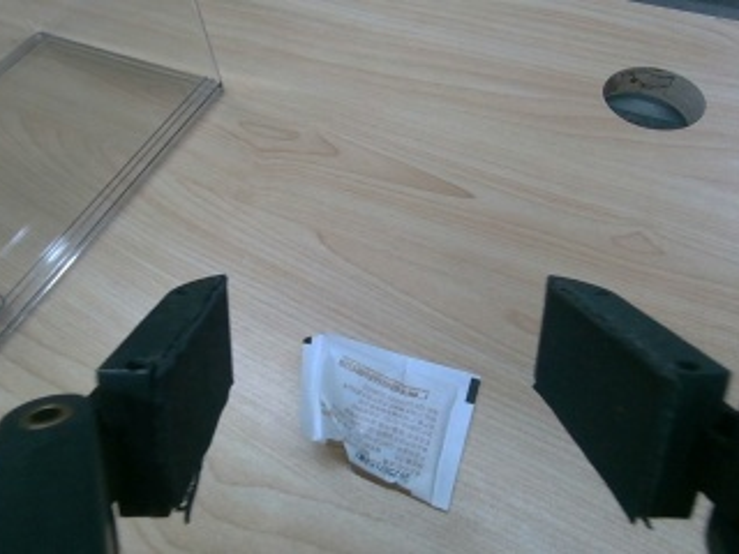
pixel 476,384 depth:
188 mm
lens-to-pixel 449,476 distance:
173 mm
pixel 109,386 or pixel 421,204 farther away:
Pixel 421,204
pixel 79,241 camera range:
233 mm
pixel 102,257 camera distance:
228 mm
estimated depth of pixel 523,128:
261 mm
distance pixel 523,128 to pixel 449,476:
177 mm
